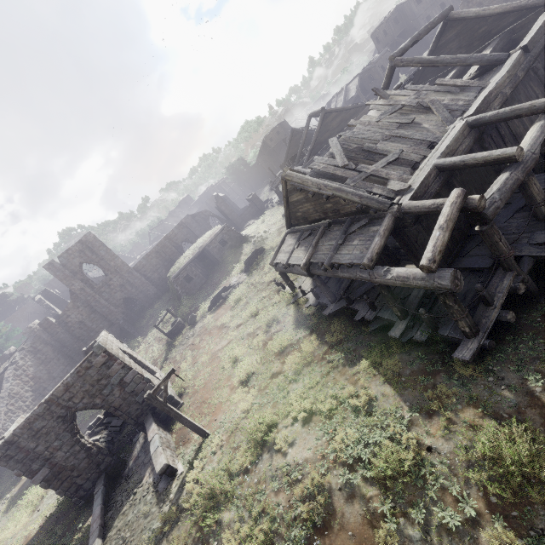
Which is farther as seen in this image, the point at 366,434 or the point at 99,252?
the point at 99,252

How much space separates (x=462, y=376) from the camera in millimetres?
7539

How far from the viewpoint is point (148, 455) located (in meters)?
13.4

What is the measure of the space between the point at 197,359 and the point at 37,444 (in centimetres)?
889

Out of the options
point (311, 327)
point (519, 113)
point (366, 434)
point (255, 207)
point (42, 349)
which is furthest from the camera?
point (255, 207)

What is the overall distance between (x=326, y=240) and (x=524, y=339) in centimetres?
760

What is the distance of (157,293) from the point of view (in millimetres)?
34375

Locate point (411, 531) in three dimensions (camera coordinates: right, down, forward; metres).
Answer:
(2.95, 5.49, 5.77)

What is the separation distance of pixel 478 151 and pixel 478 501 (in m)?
11.2

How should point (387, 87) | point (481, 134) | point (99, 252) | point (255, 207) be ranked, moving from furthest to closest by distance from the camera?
1. point (255, 207)
2. point (99, 252)
3. point (387, 87)
4. point (481, 134)

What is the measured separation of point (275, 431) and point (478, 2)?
43.0 metres

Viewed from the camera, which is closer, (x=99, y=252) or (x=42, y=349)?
(x=42, y=349)

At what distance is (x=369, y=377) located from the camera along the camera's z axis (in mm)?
9273

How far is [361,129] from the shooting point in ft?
42.3

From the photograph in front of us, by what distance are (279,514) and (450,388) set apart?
18.7ft

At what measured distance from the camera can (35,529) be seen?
13.8 m

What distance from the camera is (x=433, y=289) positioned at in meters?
7.47

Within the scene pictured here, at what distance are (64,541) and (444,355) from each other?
17.0 metres

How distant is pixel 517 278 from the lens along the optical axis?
8031 mm

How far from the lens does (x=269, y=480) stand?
26.9 feet

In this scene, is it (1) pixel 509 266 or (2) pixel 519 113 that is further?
(2) pixel 519 113

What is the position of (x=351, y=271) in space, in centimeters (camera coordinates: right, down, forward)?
(304, -5, 1052)

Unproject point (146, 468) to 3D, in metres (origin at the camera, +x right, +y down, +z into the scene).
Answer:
(-5.87, 9.12, 12.66)
